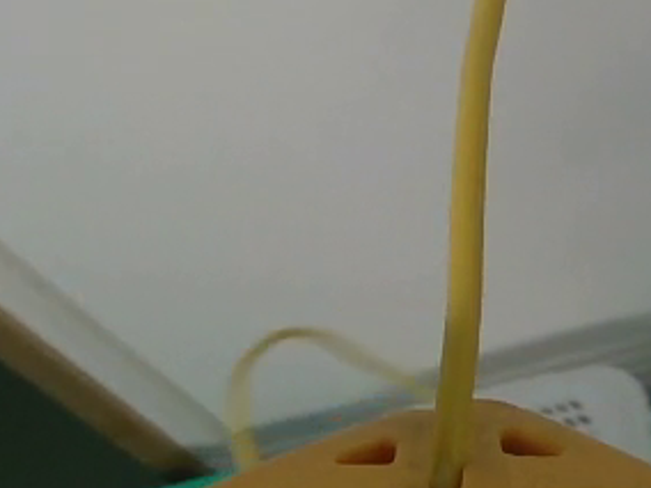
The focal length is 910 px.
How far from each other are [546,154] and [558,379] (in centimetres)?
15.3

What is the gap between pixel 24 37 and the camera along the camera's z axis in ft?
1.941

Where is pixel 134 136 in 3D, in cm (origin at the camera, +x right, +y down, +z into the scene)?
(-13.0, -7.6, 64.0)

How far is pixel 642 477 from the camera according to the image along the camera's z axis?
0.250 feet

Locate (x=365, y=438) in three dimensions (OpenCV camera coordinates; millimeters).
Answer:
(4, 18, 86)

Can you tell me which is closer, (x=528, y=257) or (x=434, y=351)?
(x=528, y=257)

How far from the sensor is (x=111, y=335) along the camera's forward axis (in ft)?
2.735

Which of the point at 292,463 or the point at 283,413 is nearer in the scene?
the point at 292,463

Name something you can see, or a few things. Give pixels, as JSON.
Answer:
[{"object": "pale yellow cable", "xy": [471, 175]}]

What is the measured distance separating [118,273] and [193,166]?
15.3 centimetres

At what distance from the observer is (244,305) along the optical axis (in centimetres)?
76.1

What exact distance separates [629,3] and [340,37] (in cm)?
17.3

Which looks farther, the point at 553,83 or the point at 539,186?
the point at 539,186

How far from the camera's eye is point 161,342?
2.706 feet

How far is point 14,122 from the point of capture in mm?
652

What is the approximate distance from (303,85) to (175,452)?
50.1cm

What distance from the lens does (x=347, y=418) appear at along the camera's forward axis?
859mm

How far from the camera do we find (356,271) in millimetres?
701
